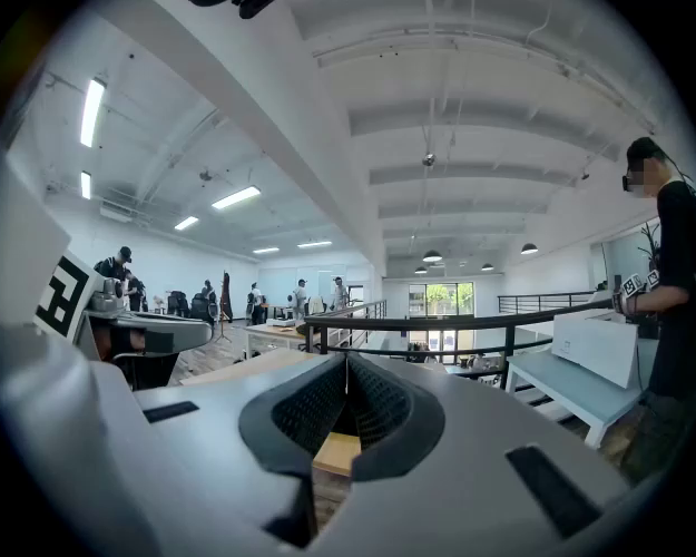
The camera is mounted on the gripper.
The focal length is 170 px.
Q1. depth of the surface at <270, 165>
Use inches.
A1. Around 112.6 inches.

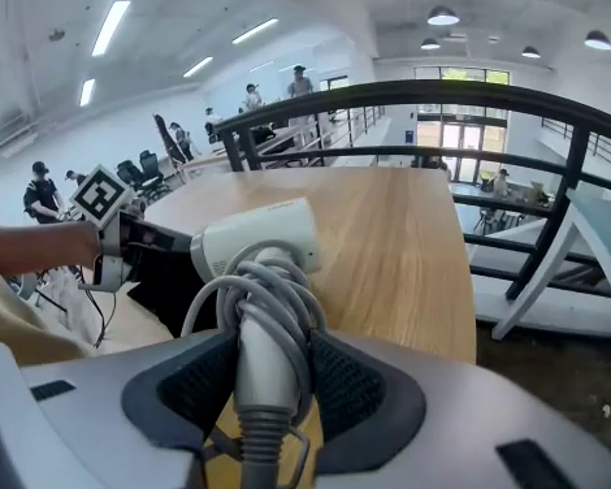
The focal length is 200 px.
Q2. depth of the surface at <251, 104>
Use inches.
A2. Around 131.8 inches.

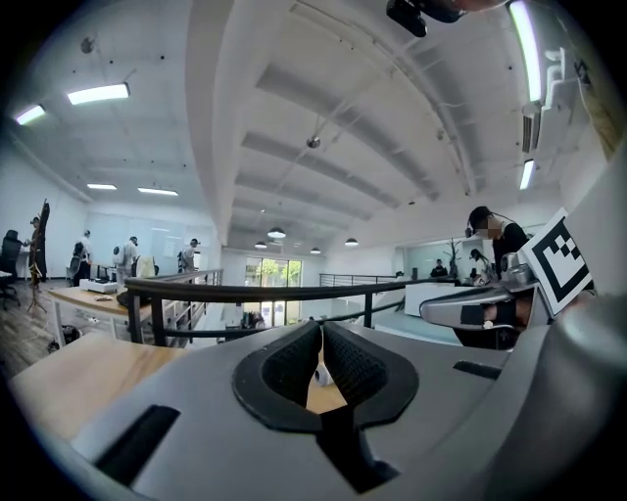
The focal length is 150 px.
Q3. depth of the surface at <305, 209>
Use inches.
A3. Around 236.9 inches.

